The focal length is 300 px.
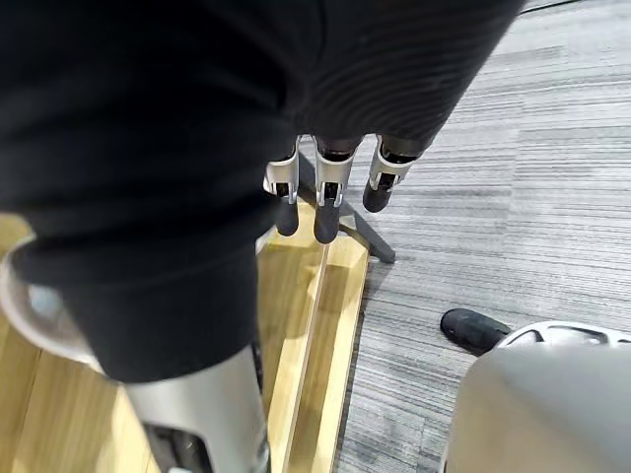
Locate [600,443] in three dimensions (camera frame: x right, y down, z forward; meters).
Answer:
(0.091, 0.060, 0.088)

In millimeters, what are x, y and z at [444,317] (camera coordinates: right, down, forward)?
(227, 112, 489)

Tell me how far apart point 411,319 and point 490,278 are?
0.142 m

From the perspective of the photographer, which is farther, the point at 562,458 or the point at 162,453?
the point at 562,458

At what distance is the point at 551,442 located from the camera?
9.9 cm

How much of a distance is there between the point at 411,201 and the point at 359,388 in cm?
35.7

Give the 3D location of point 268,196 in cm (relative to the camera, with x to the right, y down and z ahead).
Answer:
(-0.7, -1.0, 5.4)

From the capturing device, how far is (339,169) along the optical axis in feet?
0.443

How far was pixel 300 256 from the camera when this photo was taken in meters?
0.353

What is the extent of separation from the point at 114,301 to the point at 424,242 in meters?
0.544

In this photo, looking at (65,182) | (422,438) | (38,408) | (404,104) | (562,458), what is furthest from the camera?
(422,438)

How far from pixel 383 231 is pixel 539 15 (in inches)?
18.94

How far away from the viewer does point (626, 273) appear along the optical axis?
1.335ft

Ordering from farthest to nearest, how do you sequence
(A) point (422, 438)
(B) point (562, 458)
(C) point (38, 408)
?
(A) point (422, 438)
(C) point (38, 408)
(B) point (562, 458)

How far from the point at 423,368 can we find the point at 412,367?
0.017 m

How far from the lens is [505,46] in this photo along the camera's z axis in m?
0.537

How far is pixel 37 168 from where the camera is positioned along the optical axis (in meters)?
0.036

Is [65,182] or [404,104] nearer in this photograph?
[65,182]

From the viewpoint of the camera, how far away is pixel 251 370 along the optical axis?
0.060m

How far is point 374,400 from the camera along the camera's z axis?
0.520m

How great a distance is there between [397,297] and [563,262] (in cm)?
24.9

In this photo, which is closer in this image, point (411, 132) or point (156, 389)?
point (156, 389)

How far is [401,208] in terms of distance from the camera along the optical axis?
56.1cm
